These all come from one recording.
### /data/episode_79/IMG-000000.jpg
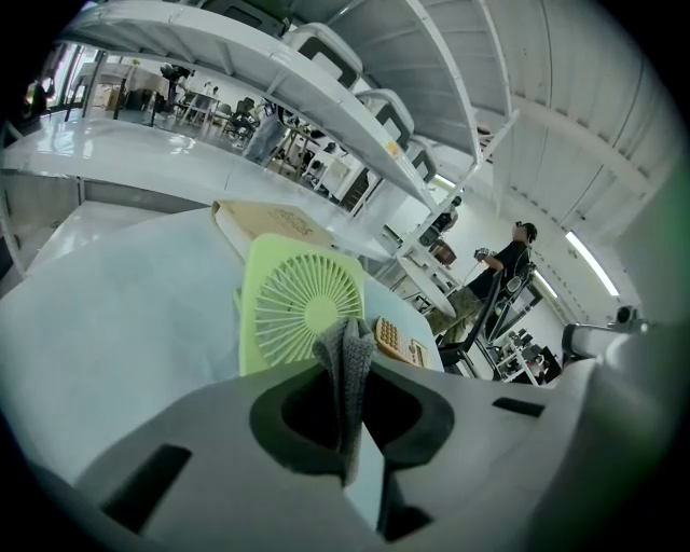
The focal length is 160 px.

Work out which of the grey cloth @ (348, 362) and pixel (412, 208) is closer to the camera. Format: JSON {"result": "grey cloth @ (348, 362)"}
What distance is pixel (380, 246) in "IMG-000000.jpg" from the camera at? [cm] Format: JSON {"result_cm": 111.5}
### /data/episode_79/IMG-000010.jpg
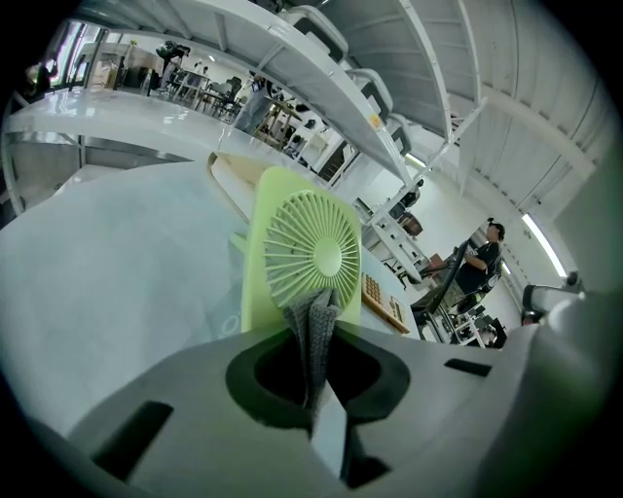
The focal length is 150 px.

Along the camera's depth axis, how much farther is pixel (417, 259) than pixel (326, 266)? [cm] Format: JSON {"result_cm": 192.8}
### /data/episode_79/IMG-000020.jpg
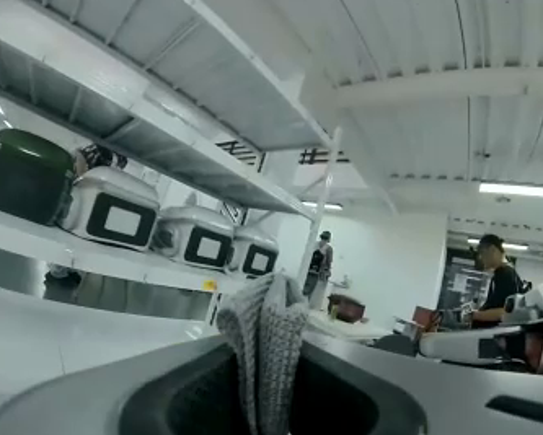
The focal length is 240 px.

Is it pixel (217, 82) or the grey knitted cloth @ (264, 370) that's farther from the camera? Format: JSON {"result": "pixel (217, 82)"}
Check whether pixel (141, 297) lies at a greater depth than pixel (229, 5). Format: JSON {"result": true}
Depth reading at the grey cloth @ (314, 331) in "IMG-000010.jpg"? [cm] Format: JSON {"result_cm": 7.8}
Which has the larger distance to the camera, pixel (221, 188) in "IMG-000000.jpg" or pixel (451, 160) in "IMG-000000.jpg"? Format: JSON {"result": "pixel (451, 160) in \"IMG-000000.jpg\""}
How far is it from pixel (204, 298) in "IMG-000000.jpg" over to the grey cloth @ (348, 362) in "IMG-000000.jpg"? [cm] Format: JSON {"result_cm": 18.2}
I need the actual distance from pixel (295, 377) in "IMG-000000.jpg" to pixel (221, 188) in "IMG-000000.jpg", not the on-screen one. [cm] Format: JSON {"result_cm": 52.4}
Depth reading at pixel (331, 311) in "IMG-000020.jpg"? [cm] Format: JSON {"result_cm": 229.1}
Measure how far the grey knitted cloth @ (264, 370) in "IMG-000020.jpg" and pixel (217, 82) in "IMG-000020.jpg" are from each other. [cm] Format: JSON {"result_cm": 125.4}
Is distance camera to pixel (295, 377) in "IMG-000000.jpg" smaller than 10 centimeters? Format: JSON {"result": true}
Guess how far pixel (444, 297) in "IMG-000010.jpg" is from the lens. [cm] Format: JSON {"result_cm": 49.6}
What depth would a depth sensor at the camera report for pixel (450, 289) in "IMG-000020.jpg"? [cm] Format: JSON {"result_cm": 520.7}
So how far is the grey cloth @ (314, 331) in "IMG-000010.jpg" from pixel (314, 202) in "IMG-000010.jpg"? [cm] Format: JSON {"result_cm": 9.9}
